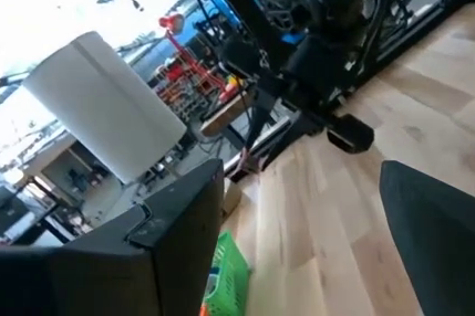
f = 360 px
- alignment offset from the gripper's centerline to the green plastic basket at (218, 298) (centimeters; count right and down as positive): [-7.1, 26.0]
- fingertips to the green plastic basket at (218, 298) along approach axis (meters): 0.203
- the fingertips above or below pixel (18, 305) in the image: above
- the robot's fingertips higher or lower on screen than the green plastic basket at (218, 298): higher
